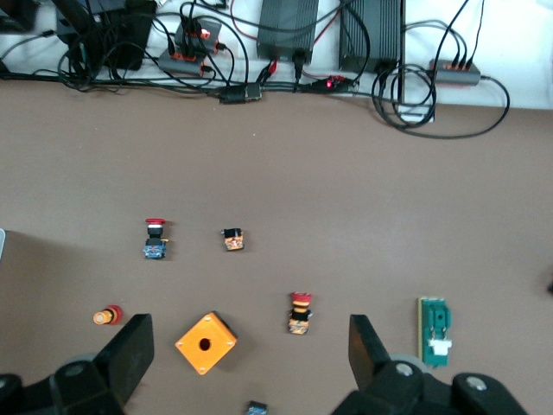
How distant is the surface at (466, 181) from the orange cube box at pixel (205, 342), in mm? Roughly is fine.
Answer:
about 611 mm
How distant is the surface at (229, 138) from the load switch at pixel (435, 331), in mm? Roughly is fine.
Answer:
about 555 mm
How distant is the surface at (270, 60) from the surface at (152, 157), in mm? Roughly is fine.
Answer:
about 335 mm
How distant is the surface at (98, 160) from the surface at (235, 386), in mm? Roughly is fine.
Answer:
about 542 mm
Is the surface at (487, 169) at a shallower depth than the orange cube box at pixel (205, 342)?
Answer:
no
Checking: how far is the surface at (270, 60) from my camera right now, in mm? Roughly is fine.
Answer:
about 738 mm
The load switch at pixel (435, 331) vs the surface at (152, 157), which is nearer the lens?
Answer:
the load switch at pixel (435, 331)
